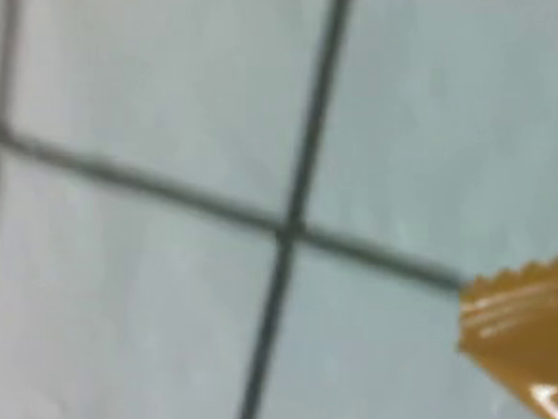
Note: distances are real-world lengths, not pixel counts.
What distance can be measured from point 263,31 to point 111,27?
0.065 ft

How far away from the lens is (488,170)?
0.448ft

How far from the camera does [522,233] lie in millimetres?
137

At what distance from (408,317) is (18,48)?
60 mm

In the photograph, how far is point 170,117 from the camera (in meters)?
0.15

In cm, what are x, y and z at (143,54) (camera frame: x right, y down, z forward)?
(-1.7, -1.9, 14.7)

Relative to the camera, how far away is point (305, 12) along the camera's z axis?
0.14 meters

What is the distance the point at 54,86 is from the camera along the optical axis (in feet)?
0.50

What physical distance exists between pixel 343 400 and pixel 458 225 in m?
0.03

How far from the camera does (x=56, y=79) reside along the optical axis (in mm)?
151

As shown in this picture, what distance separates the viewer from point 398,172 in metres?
0.14

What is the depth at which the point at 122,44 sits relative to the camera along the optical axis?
147 mm

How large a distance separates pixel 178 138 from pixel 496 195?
0.04 meters

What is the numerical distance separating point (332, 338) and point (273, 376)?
1.0 cm

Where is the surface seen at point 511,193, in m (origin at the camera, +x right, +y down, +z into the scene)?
(0.028, -0.002, 0.136)

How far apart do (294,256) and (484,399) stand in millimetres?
30

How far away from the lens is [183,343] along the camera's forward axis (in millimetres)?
155

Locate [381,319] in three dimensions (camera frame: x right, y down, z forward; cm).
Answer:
(1.3, 1.4, 14.5)
